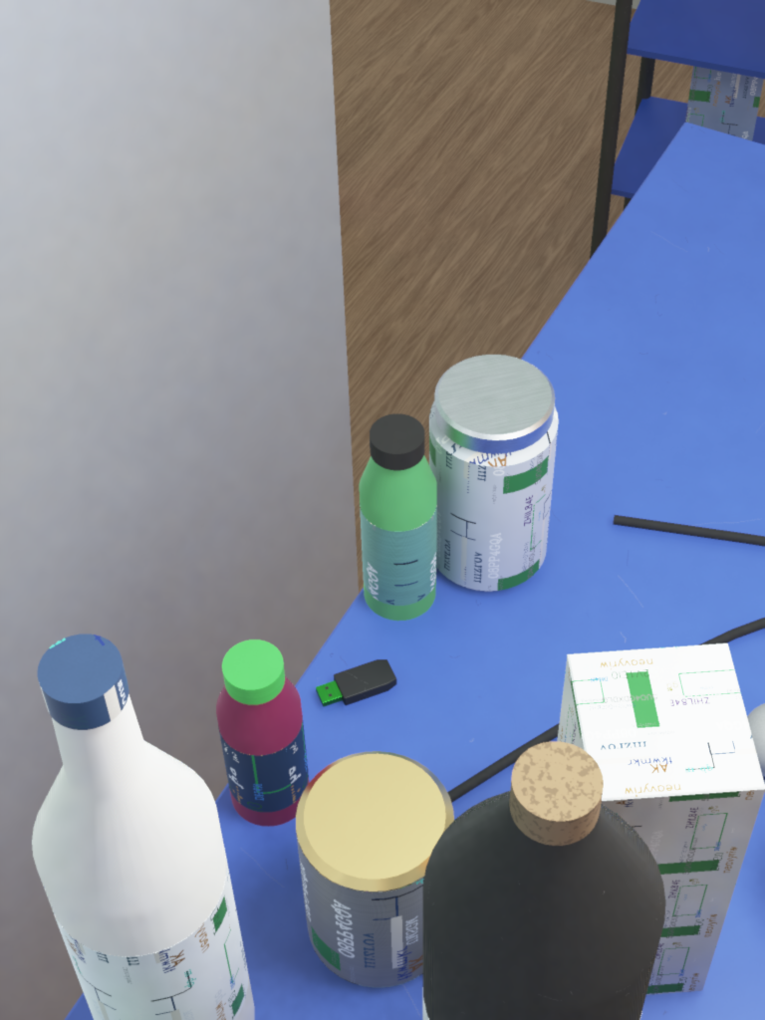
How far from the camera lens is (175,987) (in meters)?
0.688

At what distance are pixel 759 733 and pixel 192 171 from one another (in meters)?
0.670

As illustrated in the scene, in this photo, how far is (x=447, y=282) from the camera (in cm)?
250.7

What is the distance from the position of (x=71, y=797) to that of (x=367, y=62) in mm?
2468

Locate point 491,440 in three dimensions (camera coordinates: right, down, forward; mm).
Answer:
(59, -37, 864)

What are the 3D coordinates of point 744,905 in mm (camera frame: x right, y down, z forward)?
(187, 205, 830)

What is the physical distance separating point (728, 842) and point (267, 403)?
0.943 m

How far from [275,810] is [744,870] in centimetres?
24.9

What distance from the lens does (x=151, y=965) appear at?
2.186ft

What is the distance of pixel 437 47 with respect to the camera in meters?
2.927

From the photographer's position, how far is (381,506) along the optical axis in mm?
880

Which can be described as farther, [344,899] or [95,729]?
[344,899]

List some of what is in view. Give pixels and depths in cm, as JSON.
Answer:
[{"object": "bottle", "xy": [133, 856], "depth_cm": 61.9}]

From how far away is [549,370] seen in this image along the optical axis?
1.089m

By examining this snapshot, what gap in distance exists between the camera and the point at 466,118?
2.785m

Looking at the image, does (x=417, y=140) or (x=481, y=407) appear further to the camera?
(x=417, y=140)

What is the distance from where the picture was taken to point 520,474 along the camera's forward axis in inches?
34.80

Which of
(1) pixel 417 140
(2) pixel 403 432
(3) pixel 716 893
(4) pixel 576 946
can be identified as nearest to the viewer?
(4) pixel 576 946
